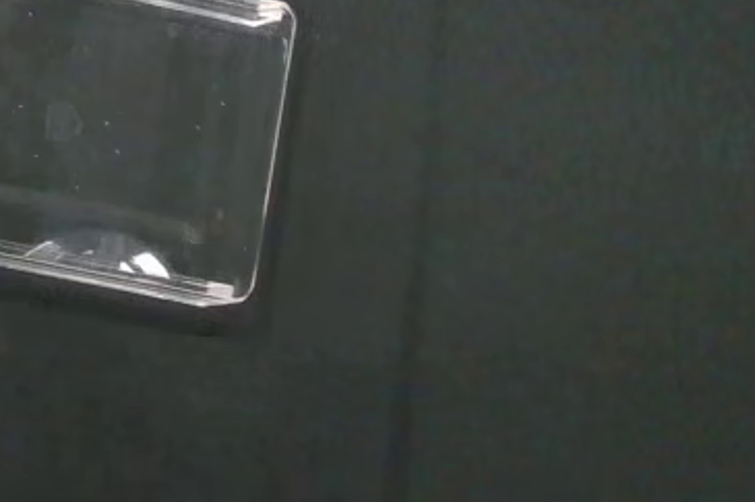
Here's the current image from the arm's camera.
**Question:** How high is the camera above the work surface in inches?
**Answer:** It's 13.1 in up.

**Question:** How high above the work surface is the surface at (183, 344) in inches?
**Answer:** Its height is 0.0 in.

